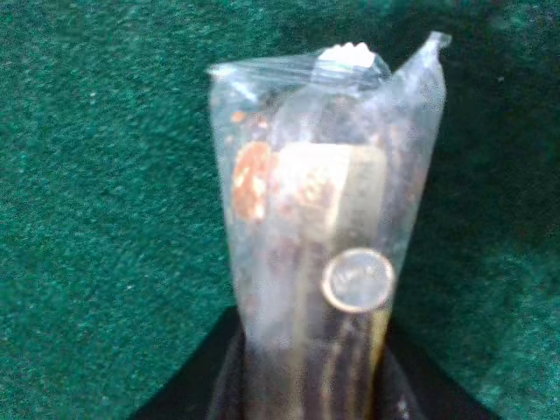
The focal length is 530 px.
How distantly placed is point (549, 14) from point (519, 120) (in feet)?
0.084

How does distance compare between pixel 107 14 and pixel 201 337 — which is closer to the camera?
pixel 107 14

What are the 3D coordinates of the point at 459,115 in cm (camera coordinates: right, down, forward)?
(4.7, -2.4, 13.9)

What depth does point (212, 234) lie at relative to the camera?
0.164m

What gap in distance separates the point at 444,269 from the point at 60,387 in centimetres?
14.2

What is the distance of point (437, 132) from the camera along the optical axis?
0.142 m

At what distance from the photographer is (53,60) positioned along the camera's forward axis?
15.6 centimetres

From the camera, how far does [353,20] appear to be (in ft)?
0.448

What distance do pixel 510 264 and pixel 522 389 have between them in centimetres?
4.1

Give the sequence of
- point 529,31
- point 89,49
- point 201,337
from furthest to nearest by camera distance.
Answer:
point 201,337 > point 89,49 > point 529,31

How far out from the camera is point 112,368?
18.8 cm

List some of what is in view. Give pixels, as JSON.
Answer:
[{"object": "clear plastic packet", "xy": [315, 236]}]

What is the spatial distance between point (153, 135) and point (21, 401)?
4.74 inches

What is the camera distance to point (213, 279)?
16.9cm

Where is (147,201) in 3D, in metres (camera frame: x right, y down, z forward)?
(-0.041, -0.002, 0.165)

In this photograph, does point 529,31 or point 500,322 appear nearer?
point 529,31

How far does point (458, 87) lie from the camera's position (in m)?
0.137

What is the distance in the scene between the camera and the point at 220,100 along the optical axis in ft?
0.472
